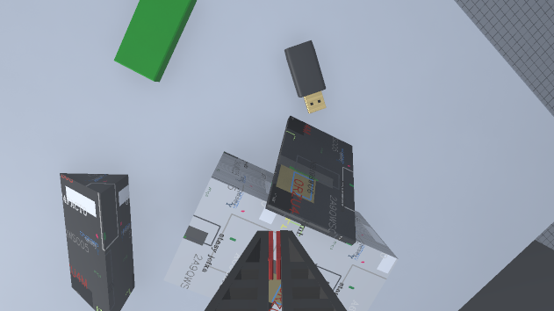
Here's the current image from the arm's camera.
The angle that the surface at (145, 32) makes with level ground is 0 deg.
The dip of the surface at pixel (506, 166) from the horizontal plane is 0 deg.
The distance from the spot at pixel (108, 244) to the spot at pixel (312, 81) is 6.3 in.
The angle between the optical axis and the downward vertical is 13 deg.
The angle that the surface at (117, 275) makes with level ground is 90 deg.
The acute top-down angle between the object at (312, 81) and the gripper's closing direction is 72 deg.
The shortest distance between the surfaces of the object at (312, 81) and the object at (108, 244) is 5.1 in.
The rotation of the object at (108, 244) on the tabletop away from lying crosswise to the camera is 88 deg.
